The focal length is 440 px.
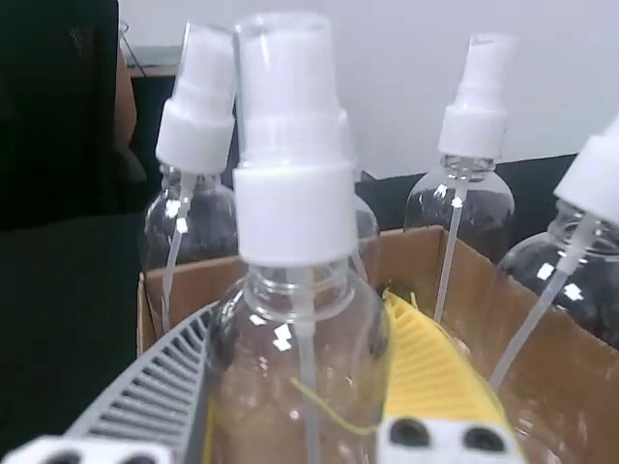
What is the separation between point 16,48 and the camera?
42.2cm

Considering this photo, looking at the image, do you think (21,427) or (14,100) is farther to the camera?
(14,100)

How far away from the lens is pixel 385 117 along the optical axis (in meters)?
1.182

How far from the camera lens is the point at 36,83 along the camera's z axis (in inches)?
17.76

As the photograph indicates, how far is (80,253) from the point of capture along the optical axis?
0.308 meters

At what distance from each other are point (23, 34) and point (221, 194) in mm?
400

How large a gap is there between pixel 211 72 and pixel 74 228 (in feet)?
0.868

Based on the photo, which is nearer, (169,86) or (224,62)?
(224,62)

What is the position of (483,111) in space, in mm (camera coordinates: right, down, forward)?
(64, -39, 153)

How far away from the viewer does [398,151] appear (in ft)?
3.844

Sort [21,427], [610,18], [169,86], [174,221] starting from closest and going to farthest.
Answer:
1. [174,221]
2. [21,427]
3. [610,18]
4. [169,86]

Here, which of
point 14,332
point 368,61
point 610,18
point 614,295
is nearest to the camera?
point 614,295

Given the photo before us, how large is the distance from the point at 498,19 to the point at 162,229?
34.73 inches

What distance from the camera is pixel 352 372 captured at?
0.296 ft

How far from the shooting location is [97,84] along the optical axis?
1.688ft

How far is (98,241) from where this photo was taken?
12.74 inches

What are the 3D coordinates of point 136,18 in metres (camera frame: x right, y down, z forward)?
(-0.614, -0.784, 1.679)

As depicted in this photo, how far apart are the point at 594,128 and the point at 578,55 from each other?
0.119m

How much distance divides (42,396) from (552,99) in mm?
840

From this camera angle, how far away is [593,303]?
118 mm

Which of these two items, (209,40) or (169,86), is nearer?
(209,40)

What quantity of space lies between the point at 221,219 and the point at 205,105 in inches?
1.63

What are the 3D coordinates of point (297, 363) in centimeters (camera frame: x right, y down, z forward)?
(0.0, 2.8, 8.9)
